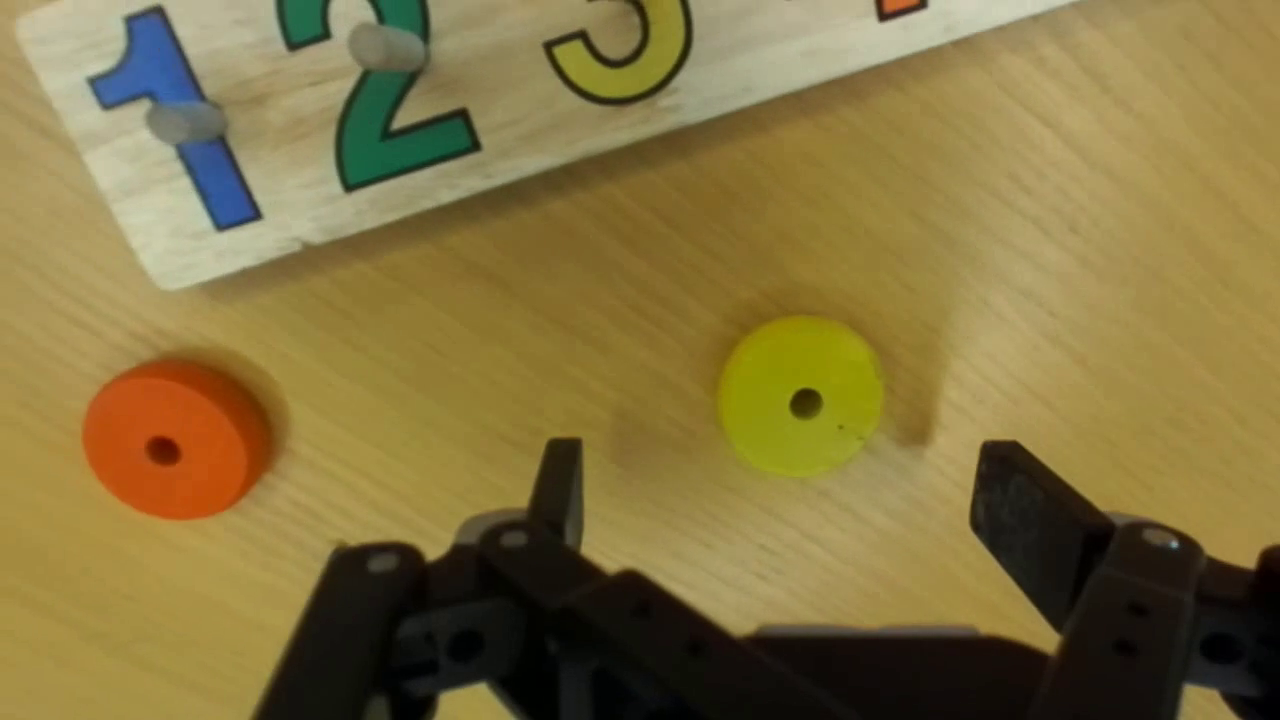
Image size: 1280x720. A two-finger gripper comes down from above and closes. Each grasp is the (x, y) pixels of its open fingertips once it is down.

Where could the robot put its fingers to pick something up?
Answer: [[85, 332], [279, 524]]

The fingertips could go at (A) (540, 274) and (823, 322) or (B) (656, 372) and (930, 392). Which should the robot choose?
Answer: B

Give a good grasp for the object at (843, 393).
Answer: [[683, 450], [915, 322]]

